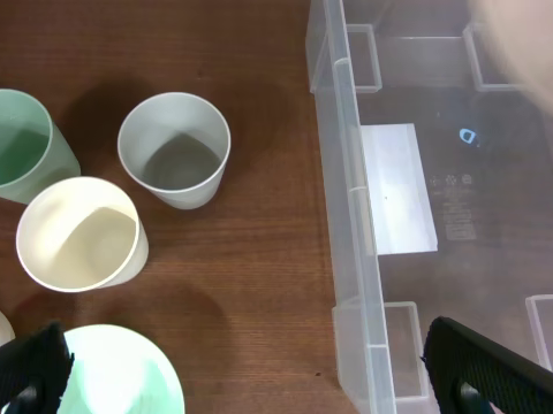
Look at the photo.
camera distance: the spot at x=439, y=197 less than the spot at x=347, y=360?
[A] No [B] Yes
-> [A]
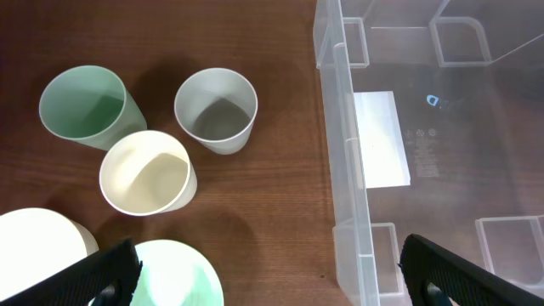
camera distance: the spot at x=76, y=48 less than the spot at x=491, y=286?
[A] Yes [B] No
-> [B]
